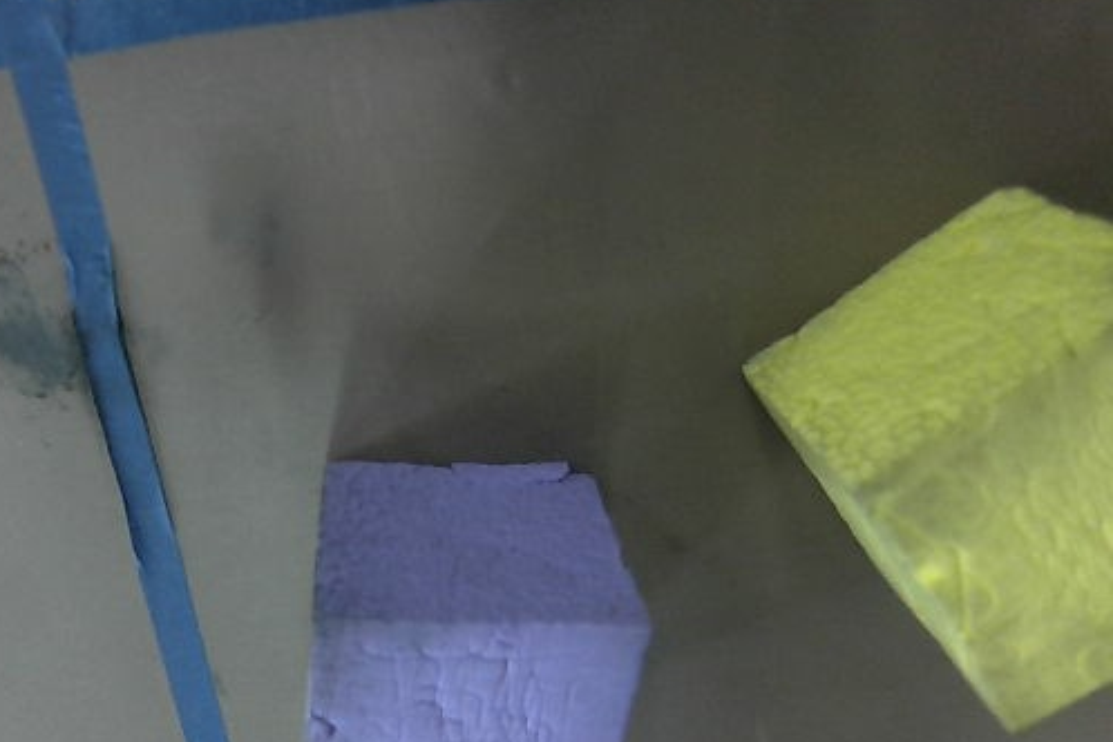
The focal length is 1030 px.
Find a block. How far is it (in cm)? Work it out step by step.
Position in the image: (479, 613)
Edges: (312, 667), (633, 691)
Apparent size = sqrt((633 - 312)^2 + (691 - 667)^2) = 322 px
Actual size: about 5.4 cm
Distance from the camera = focal length * actual size / apparent size = 1030 * 5.4 / 322 = 17.3 cm
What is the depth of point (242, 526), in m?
0.225
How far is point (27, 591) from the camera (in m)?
0.231
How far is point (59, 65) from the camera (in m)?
0.185
